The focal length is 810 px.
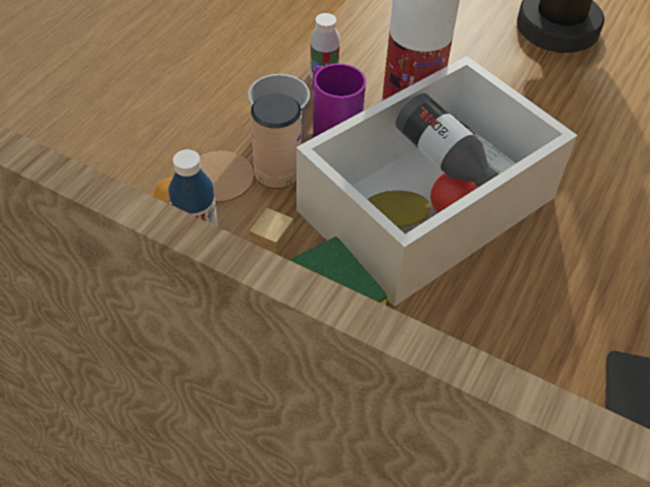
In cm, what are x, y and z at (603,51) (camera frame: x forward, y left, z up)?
(134.0, -46.2, 31.9)

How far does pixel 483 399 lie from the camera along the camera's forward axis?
0.305 metres

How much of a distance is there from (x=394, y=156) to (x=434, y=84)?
0.118 meters

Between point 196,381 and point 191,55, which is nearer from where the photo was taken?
point 196,381

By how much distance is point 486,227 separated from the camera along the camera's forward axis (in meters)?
1.040

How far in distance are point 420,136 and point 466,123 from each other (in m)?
0.176

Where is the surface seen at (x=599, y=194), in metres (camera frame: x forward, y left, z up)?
(1.138, -0.387, 0.069)

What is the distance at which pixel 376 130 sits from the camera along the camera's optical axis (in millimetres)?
1079

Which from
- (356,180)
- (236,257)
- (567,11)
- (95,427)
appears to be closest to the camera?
(236,257)

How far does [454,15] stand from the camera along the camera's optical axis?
1058 mm

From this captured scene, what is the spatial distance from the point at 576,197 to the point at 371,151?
297 mm

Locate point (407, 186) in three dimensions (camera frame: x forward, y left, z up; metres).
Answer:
(1.133, -0.116, 0.080)

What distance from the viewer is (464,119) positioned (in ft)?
3.880

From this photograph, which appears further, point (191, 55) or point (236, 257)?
point (191, 55)

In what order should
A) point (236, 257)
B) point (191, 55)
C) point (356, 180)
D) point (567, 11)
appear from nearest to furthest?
point (236, 257)
point (356, 180)
point (567, 11)
point (191, 55)

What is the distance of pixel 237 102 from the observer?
2.546m

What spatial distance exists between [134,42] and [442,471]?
2579mm

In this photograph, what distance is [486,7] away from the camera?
1407 millimetres

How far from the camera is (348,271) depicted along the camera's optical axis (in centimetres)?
99.5

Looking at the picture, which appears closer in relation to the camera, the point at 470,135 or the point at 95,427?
the point at 95,427

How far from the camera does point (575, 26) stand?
1.322 meters

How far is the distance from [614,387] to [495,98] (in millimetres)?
417

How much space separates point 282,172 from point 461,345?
79.9cm
